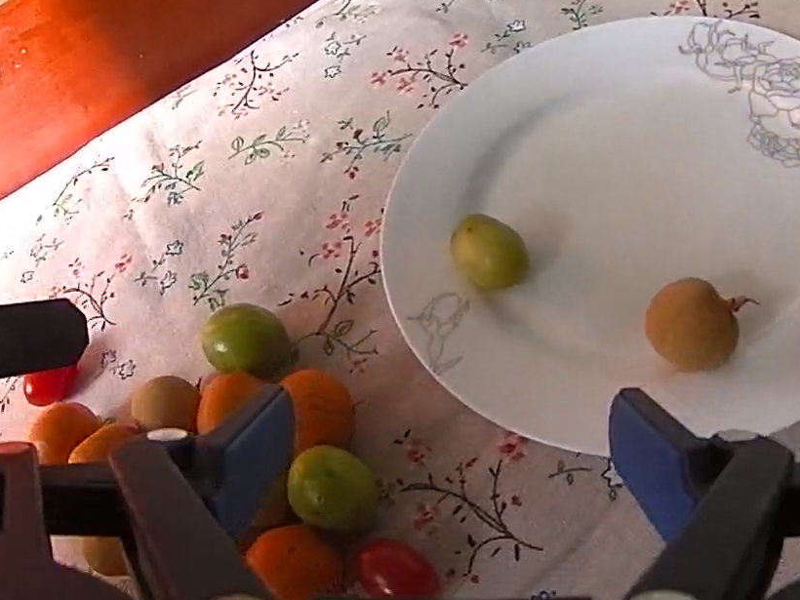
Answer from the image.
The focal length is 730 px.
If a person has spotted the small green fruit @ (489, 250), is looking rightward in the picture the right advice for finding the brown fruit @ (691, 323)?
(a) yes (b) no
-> a
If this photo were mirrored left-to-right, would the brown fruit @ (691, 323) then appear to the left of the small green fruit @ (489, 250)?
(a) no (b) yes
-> b
